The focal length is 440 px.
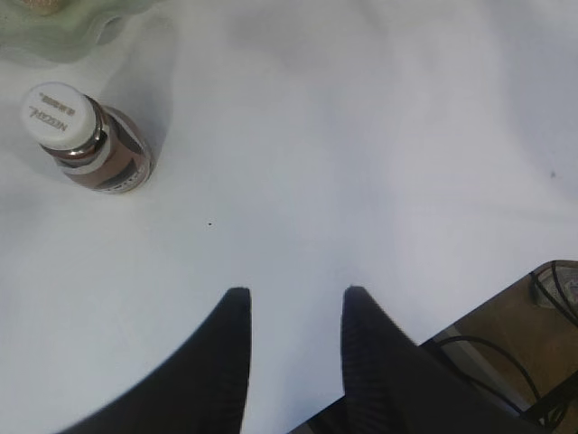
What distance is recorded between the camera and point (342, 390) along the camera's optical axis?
0.41 meters

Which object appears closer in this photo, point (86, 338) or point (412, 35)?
point (86, 338)

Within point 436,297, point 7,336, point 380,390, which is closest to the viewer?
point 380,390

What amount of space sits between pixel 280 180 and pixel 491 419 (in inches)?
13.64

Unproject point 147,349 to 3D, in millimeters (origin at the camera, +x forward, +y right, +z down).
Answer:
(376, -120, 124)

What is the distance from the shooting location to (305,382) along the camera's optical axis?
39.9cm

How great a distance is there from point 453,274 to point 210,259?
9.14 inches

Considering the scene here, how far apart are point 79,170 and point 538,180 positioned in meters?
0.42

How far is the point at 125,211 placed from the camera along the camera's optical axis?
1.245 ft

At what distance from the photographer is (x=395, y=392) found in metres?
0.07

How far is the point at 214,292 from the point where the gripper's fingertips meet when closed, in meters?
0.28

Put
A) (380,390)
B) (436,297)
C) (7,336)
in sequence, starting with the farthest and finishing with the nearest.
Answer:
(436,297) → (7,336) → (380,390)

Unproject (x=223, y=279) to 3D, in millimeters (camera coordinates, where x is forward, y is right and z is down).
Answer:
(391, -58, 68)

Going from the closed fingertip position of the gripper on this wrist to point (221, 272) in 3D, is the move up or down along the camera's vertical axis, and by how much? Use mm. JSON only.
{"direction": "down", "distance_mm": 30}

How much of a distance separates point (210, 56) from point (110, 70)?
0.284 ft

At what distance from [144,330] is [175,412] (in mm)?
337

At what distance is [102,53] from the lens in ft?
1.26

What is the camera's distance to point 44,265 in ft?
1.20

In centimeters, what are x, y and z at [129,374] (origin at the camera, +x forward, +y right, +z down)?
(37.2, -13.3, 14.4)

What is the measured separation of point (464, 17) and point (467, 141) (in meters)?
0.12

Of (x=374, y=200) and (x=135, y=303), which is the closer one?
(x=135, y=303)

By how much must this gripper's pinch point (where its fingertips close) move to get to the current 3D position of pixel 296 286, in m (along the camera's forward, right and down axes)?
(0.282, 0.004, 0.045)

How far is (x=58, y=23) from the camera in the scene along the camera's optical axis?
0.37m

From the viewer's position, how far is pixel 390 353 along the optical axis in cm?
8.5

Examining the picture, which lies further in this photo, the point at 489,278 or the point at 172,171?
the point at 489,278

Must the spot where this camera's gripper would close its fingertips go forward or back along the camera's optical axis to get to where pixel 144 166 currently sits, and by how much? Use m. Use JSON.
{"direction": "forward", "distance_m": 0.217}

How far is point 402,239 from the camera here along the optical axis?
16.68 inches
